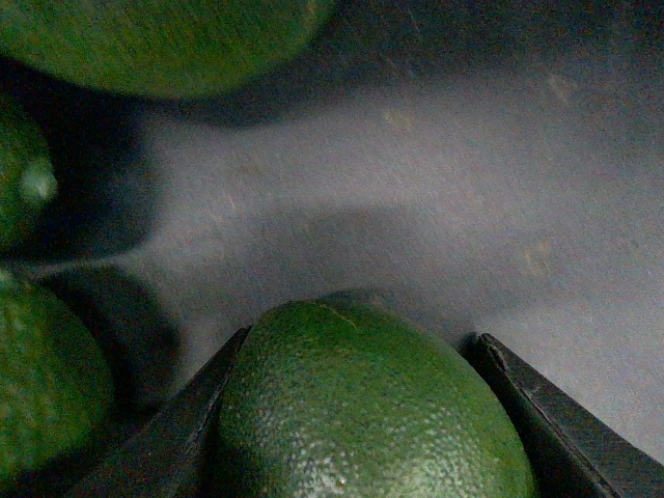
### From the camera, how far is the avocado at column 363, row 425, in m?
About 0.060 m.

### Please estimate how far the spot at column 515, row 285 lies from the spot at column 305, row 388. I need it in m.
About 0.066 m.

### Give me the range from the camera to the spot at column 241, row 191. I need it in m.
About 0.102 m.

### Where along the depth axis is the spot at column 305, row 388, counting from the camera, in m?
About 0.064 m.

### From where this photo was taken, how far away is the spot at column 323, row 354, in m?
About 0.066 m.

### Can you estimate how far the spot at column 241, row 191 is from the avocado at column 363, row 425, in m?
About 0.064 m.

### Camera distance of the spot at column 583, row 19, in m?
About 0.102 m.

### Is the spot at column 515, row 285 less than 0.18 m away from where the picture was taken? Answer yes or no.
Yes.

